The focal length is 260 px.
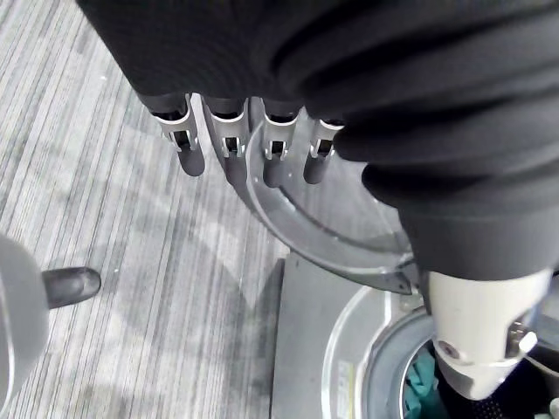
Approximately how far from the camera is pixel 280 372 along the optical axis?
633 mm

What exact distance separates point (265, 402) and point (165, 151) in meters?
0.644

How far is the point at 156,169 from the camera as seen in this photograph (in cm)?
61.0

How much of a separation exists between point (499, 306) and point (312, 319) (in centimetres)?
49.1

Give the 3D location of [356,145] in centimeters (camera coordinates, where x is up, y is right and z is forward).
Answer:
(2.0, 1.9, 7.0)

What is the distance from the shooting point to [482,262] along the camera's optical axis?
84 mm

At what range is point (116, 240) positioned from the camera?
54.0 cm

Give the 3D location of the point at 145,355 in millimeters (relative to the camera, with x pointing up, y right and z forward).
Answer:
(-272, -278, 523)

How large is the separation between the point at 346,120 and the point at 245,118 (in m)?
0.083

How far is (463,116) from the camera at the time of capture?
54 millimetres

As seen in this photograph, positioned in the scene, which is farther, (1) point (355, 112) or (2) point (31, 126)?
(2) point (31, 126)

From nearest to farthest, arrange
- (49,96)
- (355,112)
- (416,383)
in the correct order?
1. (355,112)
2. (416,383)
3. (49,96)

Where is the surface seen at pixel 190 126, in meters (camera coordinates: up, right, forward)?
(0.046, -0.047, 0.130)

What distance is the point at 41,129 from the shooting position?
1.701 ft

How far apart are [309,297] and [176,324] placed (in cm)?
29.5

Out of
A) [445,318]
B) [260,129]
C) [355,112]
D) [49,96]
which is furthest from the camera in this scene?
[49,96]

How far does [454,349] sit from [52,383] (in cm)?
61.7

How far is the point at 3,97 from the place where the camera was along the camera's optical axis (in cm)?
49.8

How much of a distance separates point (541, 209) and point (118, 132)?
707 millimetres

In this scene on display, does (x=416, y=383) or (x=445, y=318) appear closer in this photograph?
(x=445, y=318)

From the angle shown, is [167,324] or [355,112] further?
[167,324]

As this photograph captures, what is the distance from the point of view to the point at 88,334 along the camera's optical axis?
485 mm

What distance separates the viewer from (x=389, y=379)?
1.424ft
